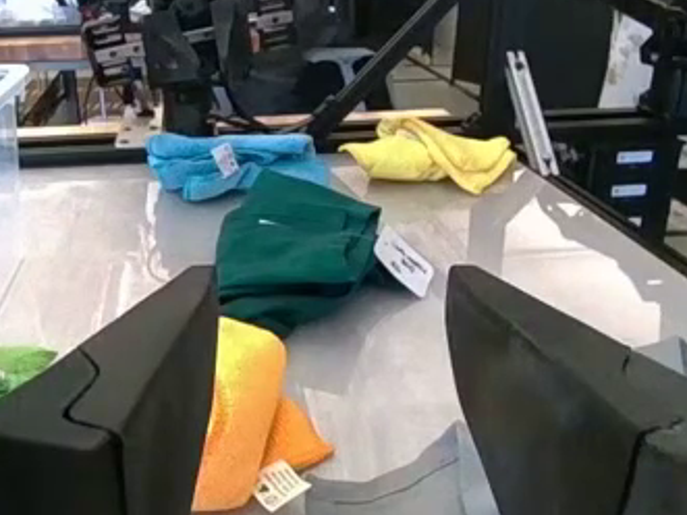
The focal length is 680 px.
Relative to the jaws, the side-to-side position of the white tag near (405,262) is 8.0 cm to the right.
From the fingertips, the distance to the dark green towel near (299,231) comes to 38.0 cm.
The forward offset of the white tag near (405,262) from the gripper's fingertips along the gripper's axis is 34.1 cm.
